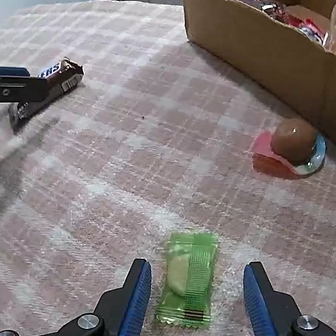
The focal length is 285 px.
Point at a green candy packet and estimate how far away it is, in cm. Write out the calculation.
Pixel: (188, 281)
Endpoints: (164, 276), (212, 281)
Span in pixels = sqrt((212 - 164)^2 + (281 - 276)^2) = 48 px
True span: about 2.3 cm
Depth = focal length * true span / span in pixels = 285 * 2.3 / 48 = 13.7 cm
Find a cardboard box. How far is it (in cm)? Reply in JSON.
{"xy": [331, 85], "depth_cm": 13.8}
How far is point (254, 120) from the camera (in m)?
0.183
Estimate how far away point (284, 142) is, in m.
0.158
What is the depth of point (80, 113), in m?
0.198
